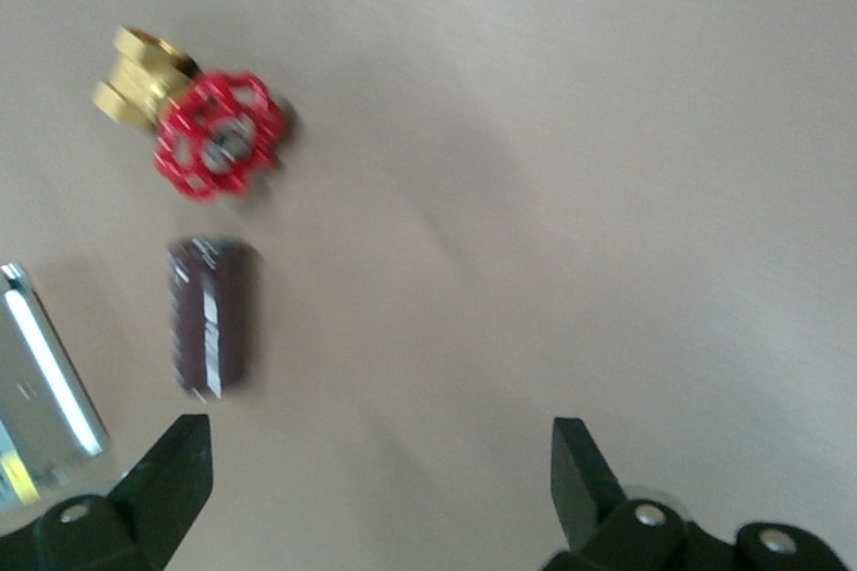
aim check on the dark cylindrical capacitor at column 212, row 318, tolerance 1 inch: No
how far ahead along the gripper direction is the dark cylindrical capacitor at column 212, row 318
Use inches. Ignoring sideways offset, the dark cylindrical capacitor at column 212, row 318 is ahead of the fingertips along the gripper's pointing direction by 2.8 inches.
